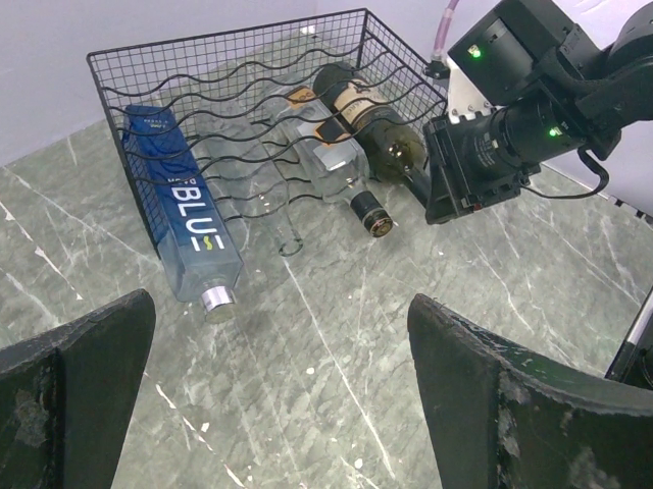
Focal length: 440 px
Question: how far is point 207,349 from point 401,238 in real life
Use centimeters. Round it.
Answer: 27 cm.

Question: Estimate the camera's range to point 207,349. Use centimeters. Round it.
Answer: 44 cm.

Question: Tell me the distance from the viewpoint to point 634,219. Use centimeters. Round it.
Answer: 63 cm.

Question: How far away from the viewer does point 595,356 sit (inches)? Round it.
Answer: 19 in.

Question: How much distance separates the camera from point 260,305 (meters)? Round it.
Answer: 0.48 m.

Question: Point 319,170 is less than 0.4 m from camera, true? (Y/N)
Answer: N.

